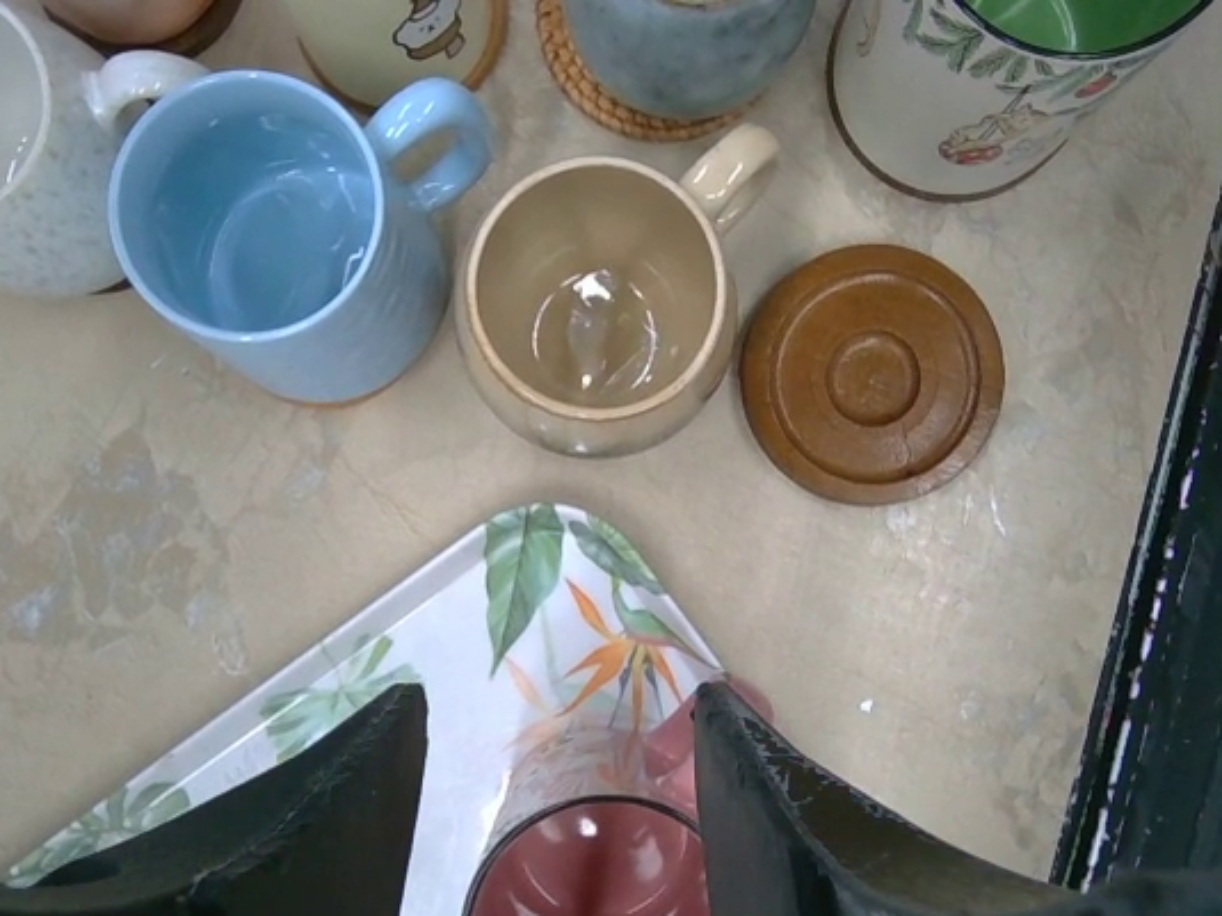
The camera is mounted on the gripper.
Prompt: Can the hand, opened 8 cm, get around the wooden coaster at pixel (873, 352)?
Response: No

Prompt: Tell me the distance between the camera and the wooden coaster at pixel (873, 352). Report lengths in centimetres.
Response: 37.4 cm

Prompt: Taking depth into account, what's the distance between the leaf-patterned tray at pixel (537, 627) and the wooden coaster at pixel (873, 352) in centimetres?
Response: 18.3 cm

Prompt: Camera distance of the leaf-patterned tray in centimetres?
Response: 37.9 cm

